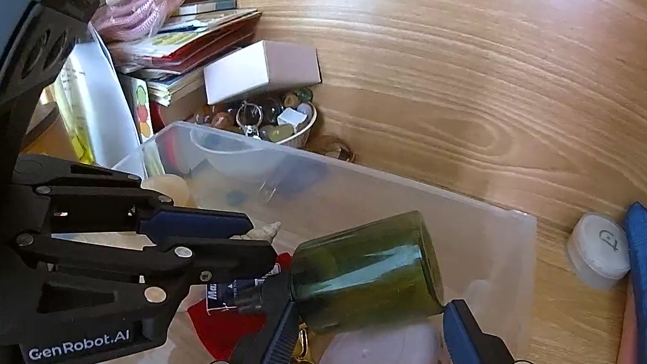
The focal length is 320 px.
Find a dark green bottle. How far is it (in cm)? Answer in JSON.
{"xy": [375, 273], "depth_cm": 11.2}
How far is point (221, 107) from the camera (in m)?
0.24
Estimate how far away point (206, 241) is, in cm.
11.4
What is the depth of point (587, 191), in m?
0.23
